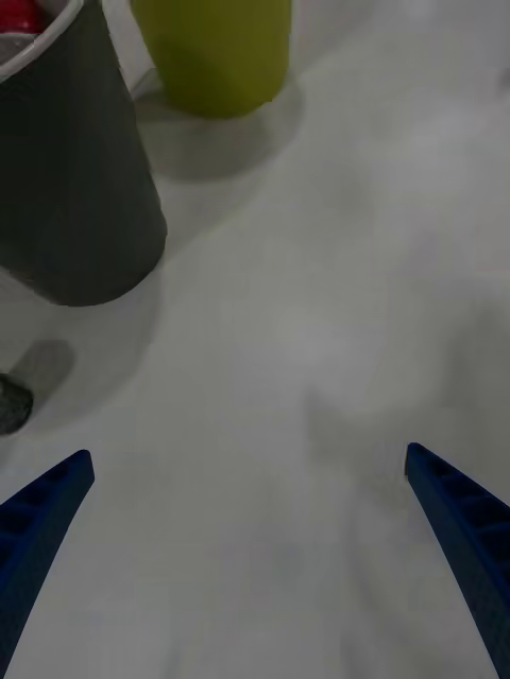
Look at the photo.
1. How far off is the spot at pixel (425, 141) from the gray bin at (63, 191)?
approx. 37.8 cm
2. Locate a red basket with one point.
I don't see a red basket.
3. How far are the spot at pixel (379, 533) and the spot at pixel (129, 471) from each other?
approx. 20.2 cm
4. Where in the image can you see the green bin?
(214, 54)
